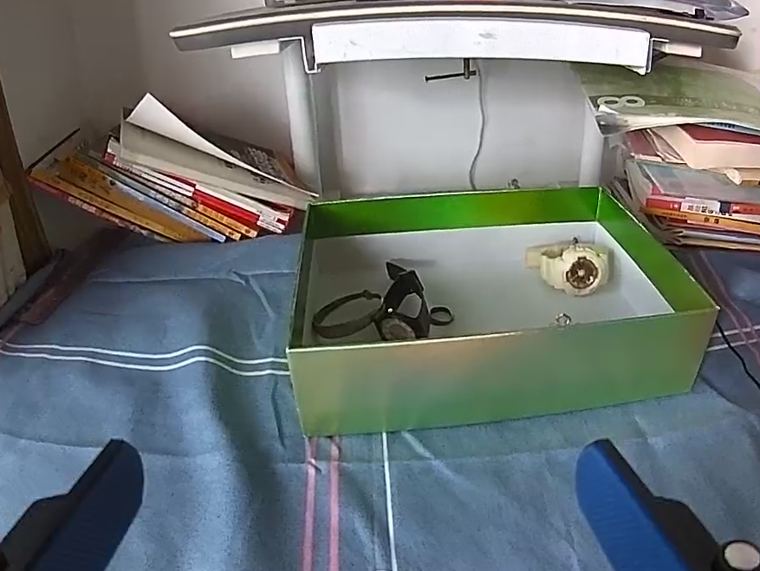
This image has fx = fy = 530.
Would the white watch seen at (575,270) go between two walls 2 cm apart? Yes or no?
no

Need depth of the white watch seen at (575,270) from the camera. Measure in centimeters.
42 cm

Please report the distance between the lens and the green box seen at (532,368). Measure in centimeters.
30 cm

